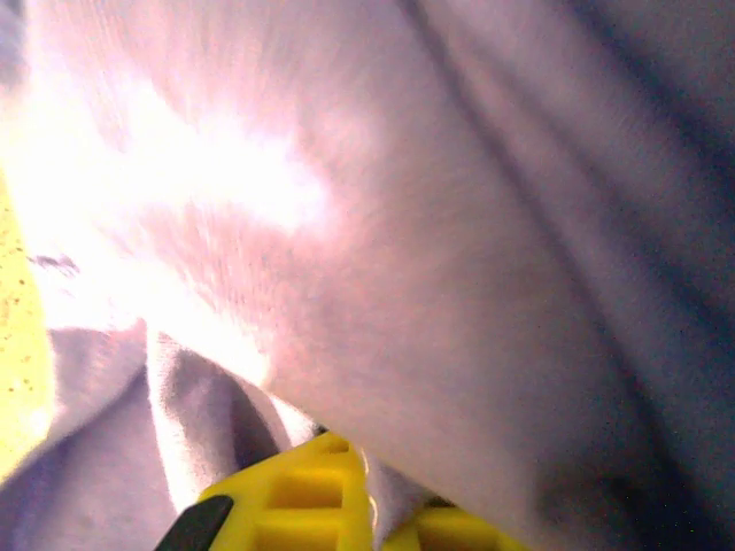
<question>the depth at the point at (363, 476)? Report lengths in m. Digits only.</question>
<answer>0.069</answer>
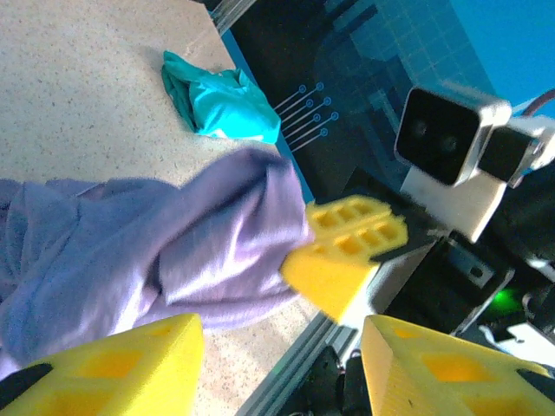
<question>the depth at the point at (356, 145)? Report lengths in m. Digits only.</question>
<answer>0.725</answer>
